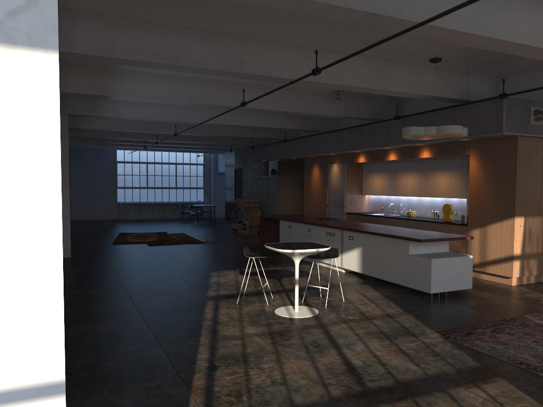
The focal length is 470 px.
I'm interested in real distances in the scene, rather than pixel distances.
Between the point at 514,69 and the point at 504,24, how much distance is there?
12.3 feet

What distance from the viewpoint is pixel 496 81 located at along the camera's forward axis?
9.36 metres

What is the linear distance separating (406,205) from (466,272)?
4671mm

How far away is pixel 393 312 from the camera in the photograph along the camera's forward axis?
6675mm

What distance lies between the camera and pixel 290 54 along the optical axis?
7.35 metres

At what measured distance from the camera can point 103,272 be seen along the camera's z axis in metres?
9.58

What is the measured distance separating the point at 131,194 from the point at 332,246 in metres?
17.3

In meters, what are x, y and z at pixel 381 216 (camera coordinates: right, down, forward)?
(2.27, 0.07, 11.92)

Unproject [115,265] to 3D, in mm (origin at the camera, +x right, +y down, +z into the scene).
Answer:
(-3880, 1147, 10346)

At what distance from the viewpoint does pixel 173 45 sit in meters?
6.55

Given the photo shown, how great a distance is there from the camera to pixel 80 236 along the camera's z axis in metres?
16.1

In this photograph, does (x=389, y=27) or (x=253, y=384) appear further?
(x=389, y=27)

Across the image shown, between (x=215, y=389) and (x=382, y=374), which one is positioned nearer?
(x=215, y=389)

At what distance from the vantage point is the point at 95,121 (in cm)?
1412

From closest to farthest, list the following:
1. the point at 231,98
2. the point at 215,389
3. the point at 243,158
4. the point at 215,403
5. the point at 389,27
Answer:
the point at 215,403 < the point at 215,389 < the point at 389,27 < the point at 231,98 < the point at 243,158

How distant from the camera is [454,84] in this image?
8885mm

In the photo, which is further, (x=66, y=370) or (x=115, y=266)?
(x=115, y=266)

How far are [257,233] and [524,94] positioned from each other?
10.6m

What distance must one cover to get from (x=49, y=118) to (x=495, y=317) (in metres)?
6.66

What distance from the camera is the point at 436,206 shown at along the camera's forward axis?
37.0 feet

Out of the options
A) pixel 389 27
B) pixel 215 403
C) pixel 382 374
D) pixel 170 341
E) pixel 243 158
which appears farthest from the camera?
pixel 243 158

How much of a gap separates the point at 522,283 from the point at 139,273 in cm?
740

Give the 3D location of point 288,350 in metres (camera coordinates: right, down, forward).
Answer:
(-0.03, 1.48, 5.09)
